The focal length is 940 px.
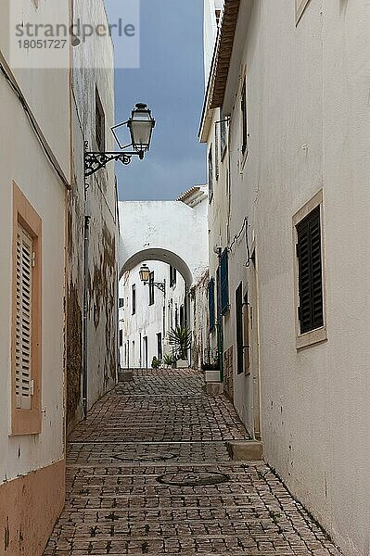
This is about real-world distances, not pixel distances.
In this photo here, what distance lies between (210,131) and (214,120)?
1.58m

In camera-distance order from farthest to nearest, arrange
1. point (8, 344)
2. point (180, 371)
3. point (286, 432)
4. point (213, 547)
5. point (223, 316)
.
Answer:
point (180, 371) → point (223, 316) → point (286, 432) → point (213, 547) → point (8, 344)

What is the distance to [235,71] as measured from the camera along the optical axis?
14344 millimetres

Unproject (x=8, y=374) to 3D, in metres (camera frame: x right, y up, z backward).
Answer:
(-1.07, -0.59, -5.73)

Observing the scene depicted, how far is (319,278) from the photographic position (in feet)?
24.6

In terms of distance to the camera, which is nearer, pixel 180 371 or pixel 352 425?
pixel 352 425

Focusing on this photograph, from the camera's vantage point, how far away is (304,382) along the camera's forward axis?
801 centimetres

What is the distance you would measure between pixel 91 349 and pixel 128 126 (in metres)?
4.42

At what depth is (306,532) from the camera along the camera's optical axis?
7.22 metres

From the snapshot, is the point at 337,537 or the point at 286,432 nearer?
the point at 337,537

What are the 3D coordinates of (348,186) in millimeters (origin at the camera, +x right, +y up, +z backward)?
(1082, 605, -6246)

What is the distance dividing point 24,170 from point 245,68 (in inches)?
275

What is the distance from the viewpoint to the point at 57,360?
8.34 meters

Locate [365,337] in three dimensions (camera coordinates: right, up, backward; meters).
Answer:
(1.10, -0.37, -5.76)

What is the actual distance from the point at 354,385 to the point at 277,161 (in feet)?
13.1

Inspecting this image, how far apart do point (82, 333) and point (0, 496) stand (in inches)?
405

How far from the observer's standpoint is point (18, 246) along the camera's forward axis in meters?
6.45

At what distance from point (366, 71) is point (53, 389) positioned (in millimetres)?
3896

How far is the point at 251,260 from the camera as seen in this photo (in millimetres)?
12297

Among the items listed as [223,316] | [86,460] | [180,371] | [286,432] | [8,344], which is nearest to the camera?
[8,344]

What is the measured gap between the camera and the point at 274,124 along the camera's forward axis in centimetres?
980

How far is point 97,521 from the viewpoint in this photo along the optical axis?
782 centimetres

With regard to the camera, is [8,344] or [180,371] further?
[180,371]
